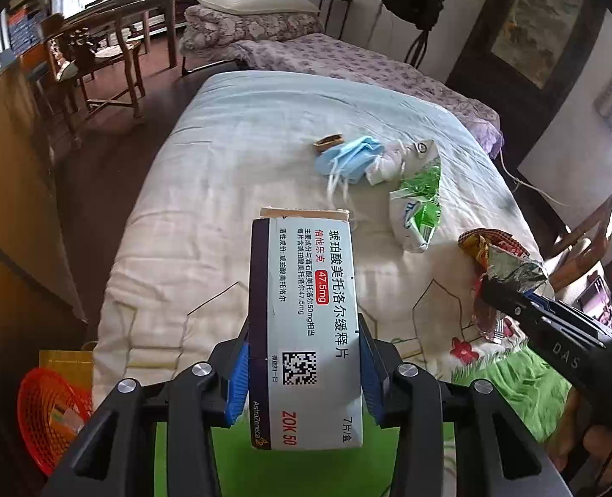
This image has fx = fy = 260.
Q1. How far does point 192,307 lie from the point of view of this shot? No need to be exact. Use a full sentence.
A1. Point 192,307 lies at roughly 157 millimetres from the camera.

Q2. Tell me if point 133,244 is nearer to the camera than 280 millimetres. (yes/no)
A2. yes

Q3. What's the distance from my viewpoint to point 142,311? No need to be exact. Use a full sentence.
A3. The depth of point 142,311 is 150 millimetres.

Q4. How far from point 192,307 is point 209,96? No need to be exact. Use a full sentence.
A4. distance from point 209,96 to point 192,307 is roughly 302 millimetres

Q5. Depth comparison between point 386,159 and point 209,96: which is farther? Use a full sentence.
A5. Comparing point 209,96 and point 386,159, the more distant object is point 209,96.

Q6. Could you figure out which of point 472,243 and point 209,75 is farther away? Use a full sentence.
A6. Between point 209,75 and point 472,243, the one that lies farther from the camera is point 209,75.

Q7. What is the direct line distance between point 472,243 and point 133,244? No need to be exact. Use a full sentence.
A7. Between point 472,243 and point 133,244, the distance is 298 millimetres.

